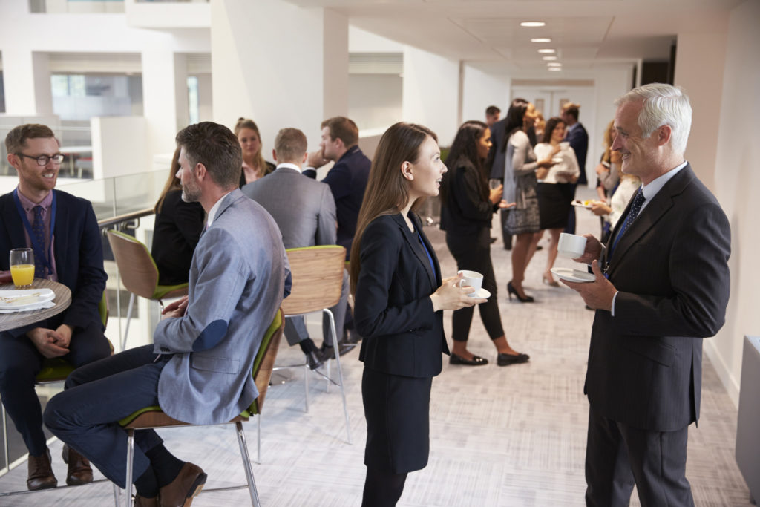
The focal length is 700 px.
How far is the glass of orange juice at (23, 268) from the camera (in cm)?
252.0
